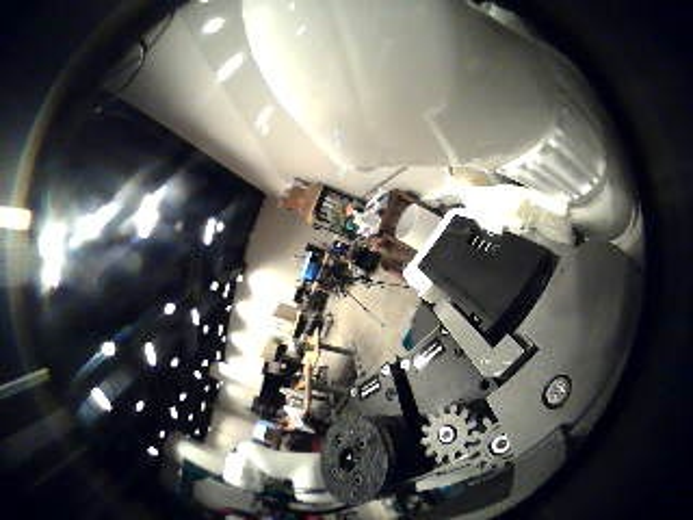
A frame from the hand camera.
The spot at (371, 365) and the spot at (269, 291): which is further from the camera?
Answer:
Farther: the spot at (269, 291)
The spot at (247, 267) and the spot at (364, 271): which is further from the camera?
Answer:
Farther: the spot at (247, 267)
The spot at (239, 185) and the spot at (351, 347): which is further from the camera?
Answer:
Farther: the spot at (239, 185)
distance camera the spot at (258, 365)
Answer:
It's about 472 centimeters away.
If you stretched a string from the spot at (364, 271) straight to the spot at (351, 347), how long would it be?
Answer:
That's roughly 142 centimeters.
